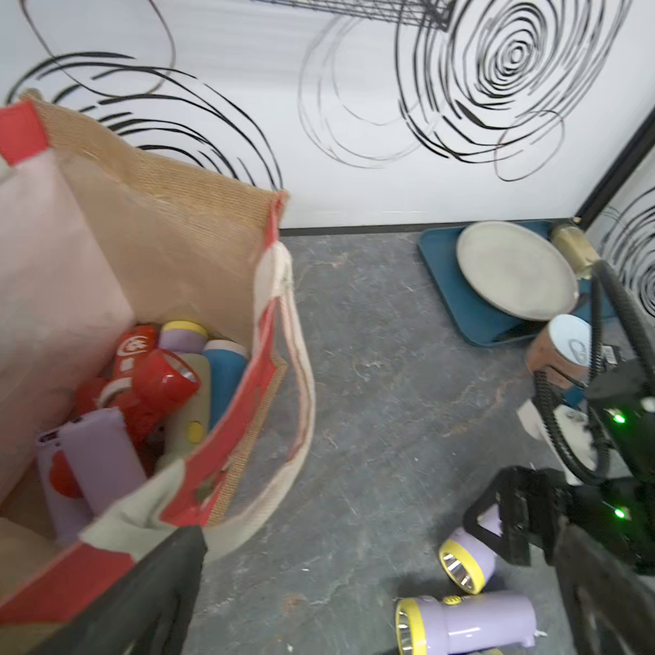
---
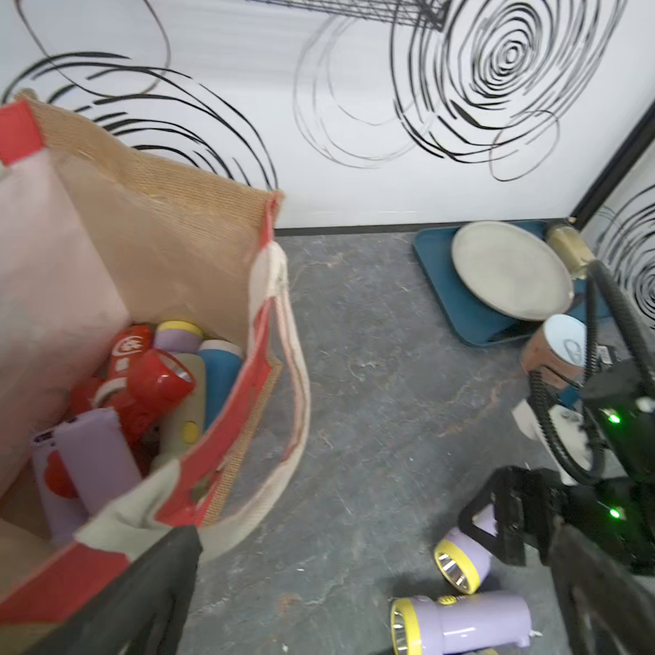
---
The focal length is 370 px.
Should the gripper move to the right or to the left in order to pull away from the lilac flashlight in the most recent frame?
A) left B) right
A
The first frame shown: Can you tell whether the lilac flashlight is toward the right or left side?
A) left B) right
B
